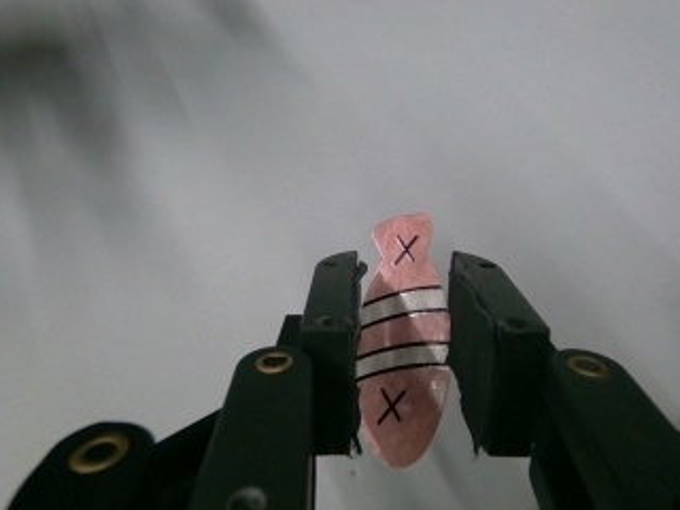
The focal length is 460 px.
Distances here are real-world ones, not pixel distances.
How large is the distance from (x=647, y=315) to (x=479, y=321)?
0.09 meters

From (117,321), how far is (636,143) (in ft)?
0.65

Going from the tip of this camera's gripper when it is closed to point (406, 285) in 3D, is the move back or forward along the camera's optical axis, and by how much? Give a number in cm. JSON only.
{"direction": "back", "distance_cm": 1.9}

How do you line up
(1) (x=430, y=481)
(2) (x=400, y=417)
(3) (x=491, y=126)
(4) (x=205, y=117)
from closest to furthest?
1. (2) (x=400, y=417)
2. (1) (x=430, y=481)
3. (3) (x=491, y=126)
4. (4) (x=205, y=117)

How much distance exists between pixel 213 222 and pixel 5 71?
0.510 feet

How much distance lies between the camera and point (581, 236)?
15.3cm

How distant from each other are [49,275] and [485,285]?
0.535 ft

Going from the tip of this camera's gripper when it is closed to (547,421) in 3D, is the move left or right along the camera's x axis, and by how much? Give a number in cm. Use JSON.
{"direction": "right", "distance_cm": 1.8}

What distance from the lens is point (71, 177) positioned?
0.20 m

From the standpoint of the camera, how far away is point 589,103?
17.8 centimetres

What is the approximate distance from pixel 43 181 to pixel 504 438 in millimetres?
205

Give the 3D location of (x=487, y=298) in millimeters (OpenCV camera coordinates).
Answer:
(26, 8, 80)

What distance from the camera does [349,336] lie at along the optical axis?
2.82 inches

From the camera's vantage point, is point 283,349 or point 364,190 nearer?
point 283,349

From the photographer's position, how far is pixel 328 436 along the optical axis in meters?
0.07

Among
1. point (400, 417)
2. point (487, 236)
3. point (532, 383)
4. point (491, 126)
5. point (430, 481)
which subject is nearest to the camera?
point (532, 383)

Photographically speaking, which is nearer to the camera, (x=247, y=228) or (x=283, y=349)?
(x=283, y=349)

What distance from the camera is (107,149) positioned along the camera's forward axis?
0.660 feet

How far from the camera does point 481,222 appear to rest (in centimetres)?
16.1

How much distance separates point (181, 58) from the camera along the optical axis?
22.2cm

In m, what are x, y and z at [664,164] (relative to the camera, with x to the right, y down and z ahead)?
(0.116, -0.032, 0.161)

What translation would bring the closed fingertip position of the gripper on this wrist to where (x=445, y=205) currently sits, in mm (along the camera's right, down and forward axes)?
(25, -27, 54)

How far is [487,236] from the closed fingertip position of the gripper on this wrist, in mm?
61

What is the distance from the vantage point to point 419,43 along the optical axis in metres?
0.20

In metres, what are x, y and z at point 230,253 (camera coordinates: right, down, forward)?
(-0.040, 0.000, 0.169)

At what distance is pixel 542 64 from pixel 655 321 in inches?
4.49

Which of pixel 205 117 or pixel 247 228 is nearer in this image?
pixel 247 228
